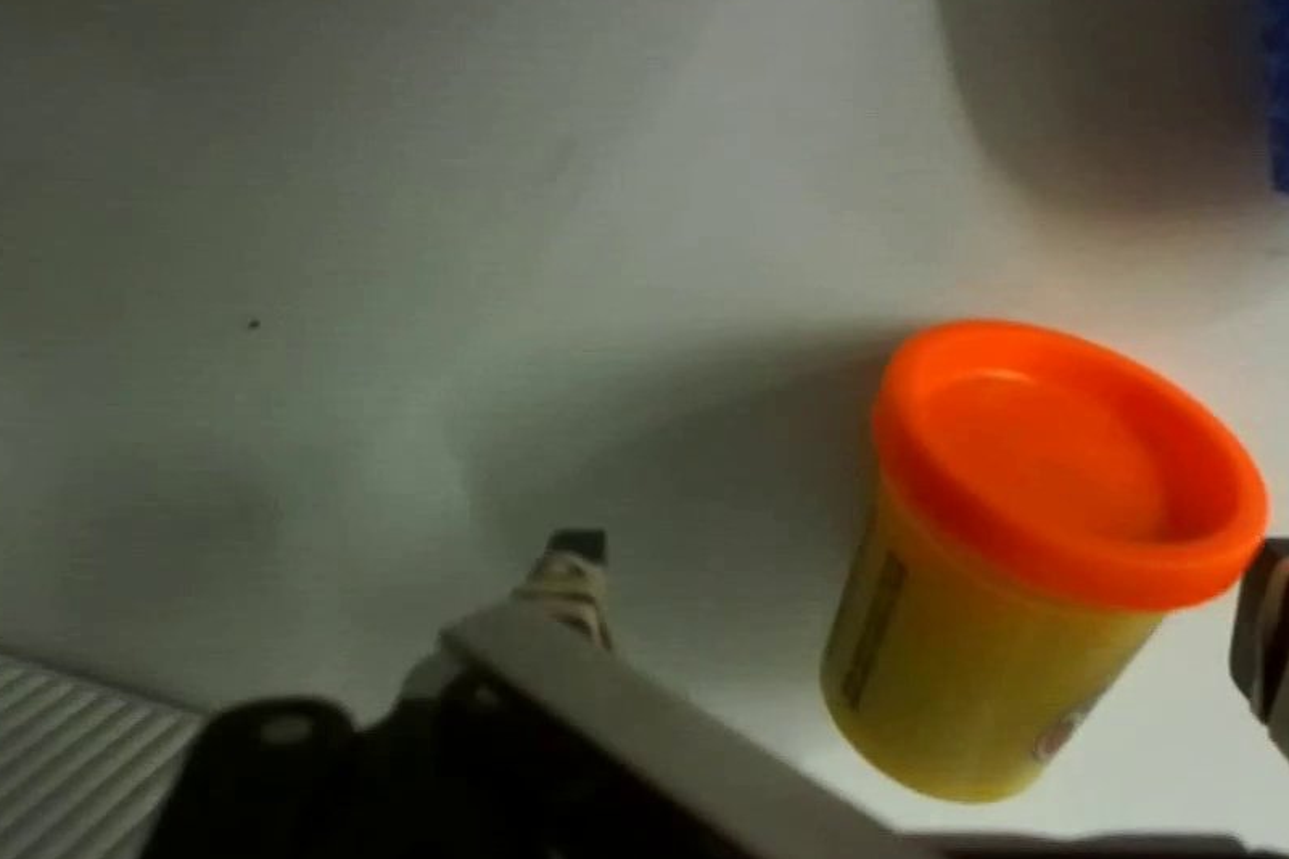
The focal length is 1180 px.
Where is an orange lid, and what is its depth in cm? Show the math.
Position in the image: (1066, 465)
Edges: (890, 361), (1243, 568)
Span in pixels = sqrt((1243 - 890)^2 + (568 - 361)^2) = 409 px
Actual span: about 5.0 cm
Depth = focal length * actual span / span in pixels = 1180 * 5.0 / 409 = 14.4 cm
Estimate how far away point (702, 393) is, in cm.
19.6
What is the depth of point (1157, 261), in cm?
16.8
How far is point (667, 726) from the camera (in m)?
0.098
